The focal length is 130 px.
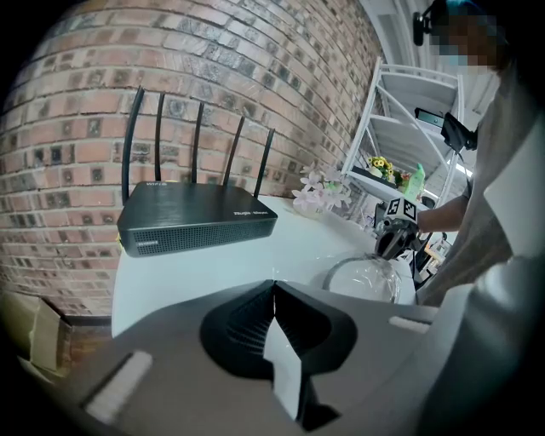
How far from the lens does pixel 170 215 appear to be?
0.471 feet

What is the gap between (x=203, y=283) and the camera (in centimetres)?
12.8

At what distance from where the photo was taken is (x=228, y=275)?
0.496 ft

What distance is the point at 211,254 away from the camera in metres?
0.171

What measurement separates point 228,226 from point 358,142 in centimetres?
90.6

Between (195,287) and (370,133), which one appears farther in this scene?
(370,133)

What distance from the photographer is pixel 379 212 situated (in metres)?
1.571

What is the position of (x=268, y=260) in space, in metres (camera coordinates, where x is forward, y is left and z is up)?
(0.202, 0.006, -0.073)

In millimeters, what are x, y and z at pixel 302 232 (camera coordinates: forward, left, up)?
(333, -80, -46)

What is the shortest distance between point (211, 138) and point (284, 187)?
1.198ft

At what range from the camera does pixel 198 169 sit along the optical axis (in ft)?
1.094

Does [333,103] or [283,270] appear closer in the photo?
[283,270]

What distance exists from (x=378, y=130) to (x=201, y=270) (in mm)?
1259

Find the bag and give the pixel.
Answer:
(365, 280)

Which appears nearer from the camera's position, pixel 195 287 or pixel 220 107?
pixel 195 287

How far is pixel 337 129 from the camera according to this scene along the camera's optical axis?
0.585m

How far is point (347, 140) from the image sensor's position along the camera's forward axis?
69.1cm

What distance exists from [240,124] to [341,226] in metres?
0.514
